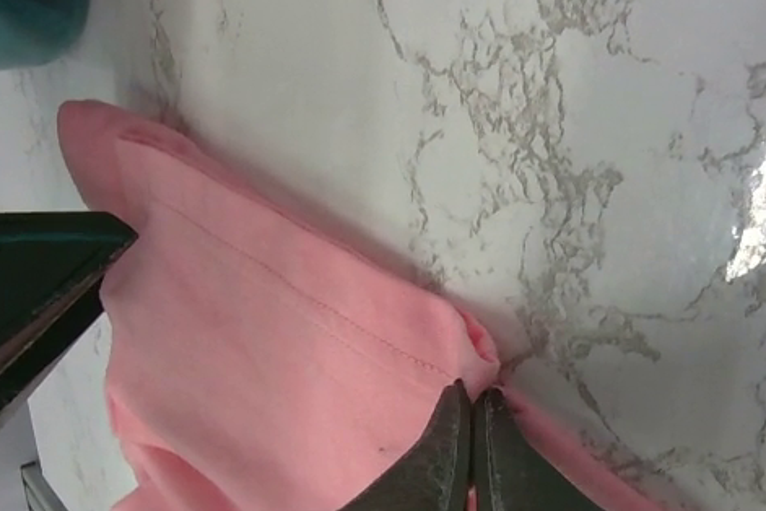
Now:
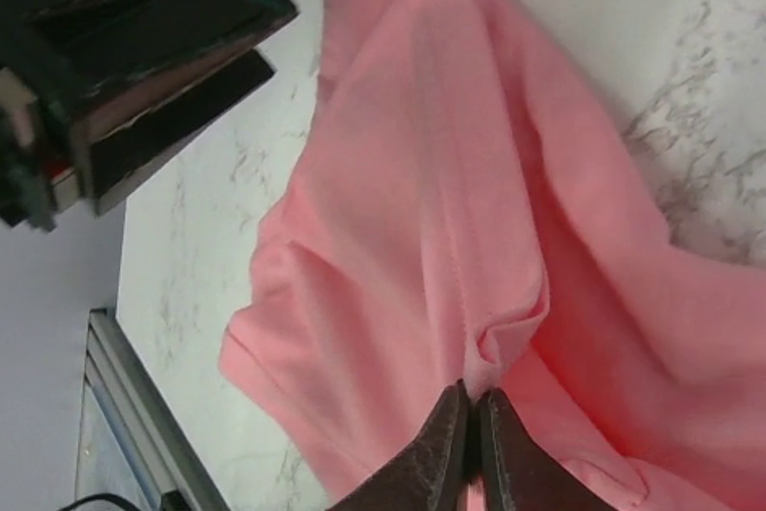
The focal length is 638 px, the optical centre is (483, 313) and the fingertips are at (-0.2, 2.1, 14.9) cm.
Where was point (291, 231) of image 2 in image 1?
[130, 434]
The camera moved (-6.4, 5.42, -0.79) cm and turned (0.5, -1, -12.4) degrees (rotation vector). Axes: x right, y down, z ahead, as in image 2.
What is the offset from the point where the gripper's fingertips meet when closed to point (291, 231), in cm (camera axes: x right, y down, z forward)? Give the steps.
Match in image 1: (130, 434)
Lens distortion: small
Corrected for the turn = (130, 434) rotated by (-0.5, 1, 12.4) degrees = (126, 362)
Disparity in x = 126 - 291 = -165 px
Pixels from centre = 126 - 483 = -357 px
Depth = (focal length * move right - pixels from centre * move ahead) / disparity = (638 * (-6.4) - (-357) * (-0.79)) / (-165) = (-4083.2 - 282.03) / (-165) = -4365.23 / (-165) = 26.5 cm
Right of the camera = (x - centre x) * depth / focal length = (291 - 483) * 26.5 / 638 = -8.0 cm
Down from the camera = (y - centre y) * depth / focal length = (231 - 313) * 26.5 / 638 = -3.4 cm
Offset = (right, down, depth) - fingertips = (-8.0, -3.4, 26.5) - (-0.2, 2.1, 14.9) = (-7.8, -5.5, 11.6) cm
Between the fingers? no
